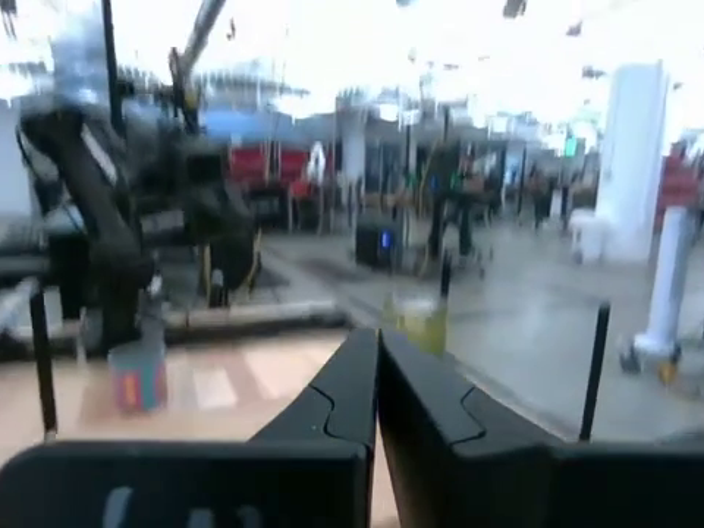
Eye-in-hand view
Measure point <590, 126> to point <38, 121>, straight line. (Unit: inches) ~224.2in
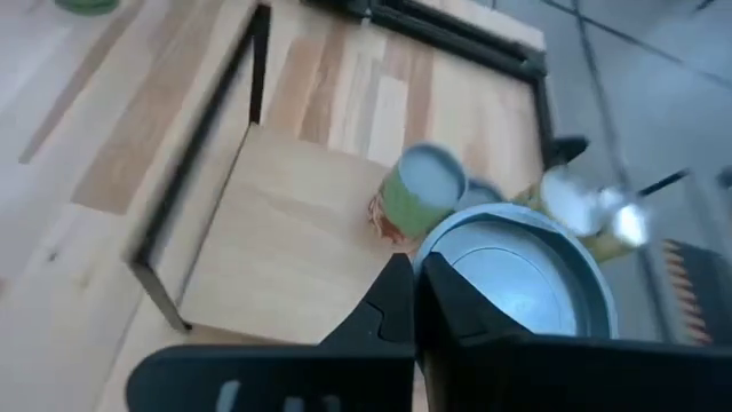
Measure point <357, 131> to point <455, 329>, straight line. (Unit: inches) ~16.9in
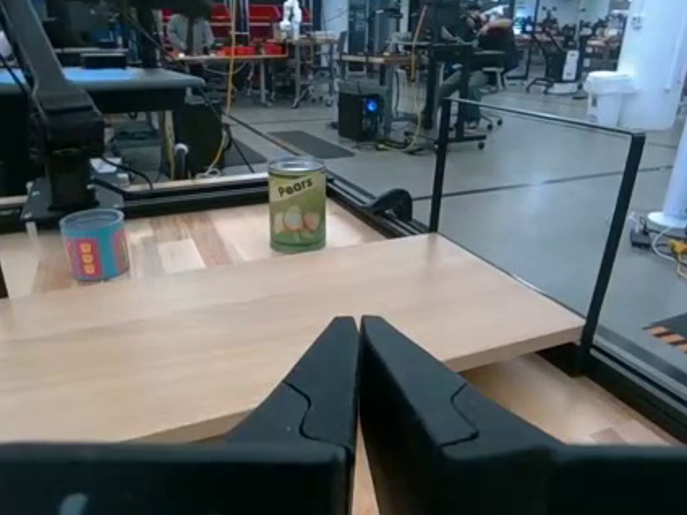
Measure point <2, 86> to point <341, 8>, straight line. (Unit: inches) ~165.7in
